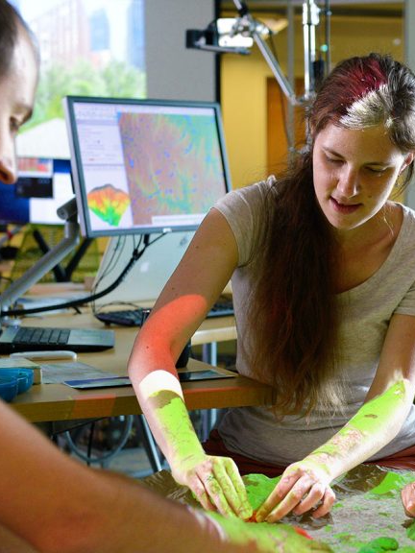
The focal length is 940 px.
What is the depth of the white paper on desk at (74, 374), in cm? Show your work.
Edge pixels: (41, 378), (117, 373)
Actual size ≈ 14.7 cm
Size in the image = √((117 − 41)² + (378 − 373)²) = 76 px
Depth = focal length × actual size ÷ size in the image = 940 × 14.7 ÷ 76 = 181.8 cm
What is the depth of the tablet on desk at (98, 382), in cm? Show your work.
Edge pixels: (66, 385), (130, 381)
Actual size ≈ 11.5 cm
Size in the image = √((130 − 66)² + (385 − 381)²) = 64 px
Depth = focal length × actual size ÷ size in the image = 940 × 11.5 ÷ 64 = 168.9 cm
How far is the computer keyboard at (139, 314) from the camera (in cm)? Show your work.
Edge pixels: (96, 319), (233, 308)
Actual size ≈ 36.0 cm
Size in the image = √((233 − 96)² + (319 − 308)²) = 137 px
Depth = focal length × actual size ÷ size in the image = 940 × 36.0 ÷ 137 = 247.0 cm
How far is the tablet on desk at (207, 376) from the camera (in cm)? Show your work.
Edge pixels: (178, 377), (233, 372)
Actual size ≈ 10.4 cm
Size in the image = √((233 − 178)² + (377 − 372)²) = 55 px
Depth = focal length × actual size ÷ size in the image = 940 × 10.4 ÷ 55 = 177.7 cm
